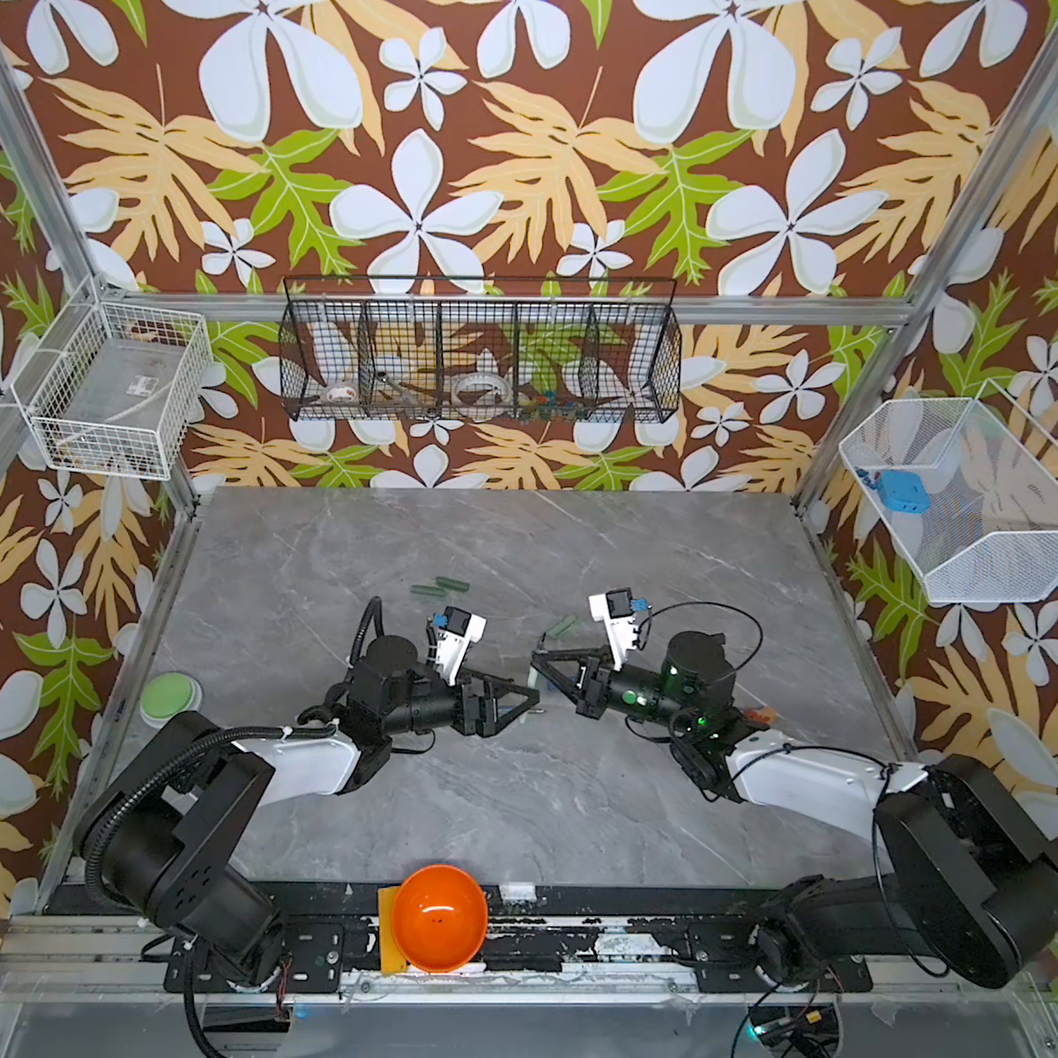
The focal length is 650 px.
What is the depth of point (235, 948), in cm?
62.1
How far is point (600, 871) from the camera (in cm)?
82.1
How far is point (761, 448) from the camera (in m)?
1.177
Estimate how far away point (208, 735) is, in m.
0.516
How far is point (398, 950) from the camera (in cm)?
72.3
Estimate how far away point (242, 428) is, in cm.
114.2
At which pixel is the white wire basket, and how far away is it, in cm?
(115, 389), 87.1 cm
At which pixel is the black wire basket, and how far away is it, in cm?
(369, 353), 98.7 cm
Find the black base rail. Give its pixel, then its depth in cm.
(687, 936), 76.7 cm
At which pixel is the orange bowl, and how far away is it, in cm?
(441, 918), 77.7 cm
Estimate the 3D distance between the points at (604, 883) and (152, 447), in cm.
78.1
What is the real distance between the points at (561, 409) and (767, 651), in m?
0.503
